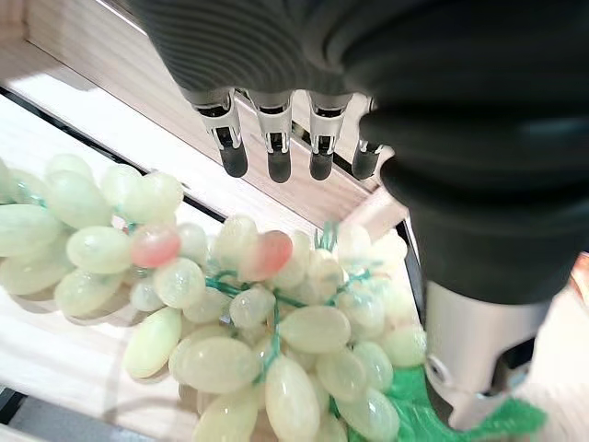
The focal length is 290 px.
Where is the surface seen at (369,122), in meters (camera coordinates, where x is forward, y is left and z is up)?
(0.062, -0.015, 0.025)

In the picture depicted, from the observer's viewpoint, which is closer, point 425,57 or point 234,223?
point 425,57

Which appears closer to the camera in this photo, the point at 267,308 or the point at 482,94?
the point at 482,94

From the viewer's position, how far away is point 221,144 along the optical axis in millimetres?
137

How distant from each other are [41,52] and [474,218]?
0.333m

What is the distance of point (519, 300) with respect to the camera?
61 millimetres

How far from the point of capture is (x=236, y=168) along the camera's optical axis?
147 millimetres

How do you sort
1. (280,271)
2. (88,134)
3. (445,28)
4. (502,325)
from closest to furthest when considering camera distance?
(445,28) < (502,325) < (280,271) < (88,134)

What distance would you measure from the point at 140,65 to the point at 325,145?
0.686 ft

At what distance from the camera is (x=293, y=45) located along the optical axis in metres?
0.065

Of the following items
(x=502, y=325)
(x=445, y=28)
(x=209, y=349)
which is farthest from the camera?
(x=209, y=349)

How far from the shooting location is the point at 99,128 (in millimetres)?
224

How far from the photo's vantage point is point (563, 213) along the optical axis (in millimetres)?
50

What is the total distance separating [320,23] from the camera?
0.169 ft

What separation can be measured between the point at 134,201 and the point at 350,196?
20.4cm

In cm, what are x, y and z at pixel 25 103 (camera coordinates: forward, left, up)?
(19.8, 19.2, 9.4)

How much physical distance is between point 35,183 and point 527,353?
0.209 meters

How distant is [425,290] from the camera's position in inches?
2.84

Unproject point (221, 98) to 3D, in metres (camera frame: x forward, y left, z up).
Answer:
(0.109, 0.030, 0.053)

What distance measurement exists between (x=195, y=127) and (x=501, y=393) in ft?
0.965

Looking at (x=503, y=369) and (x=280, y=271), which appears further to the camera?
(x=280, y=271)

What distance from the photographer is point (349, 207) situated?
0.989 feet

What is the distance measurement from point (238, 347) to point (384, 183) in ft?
0.317
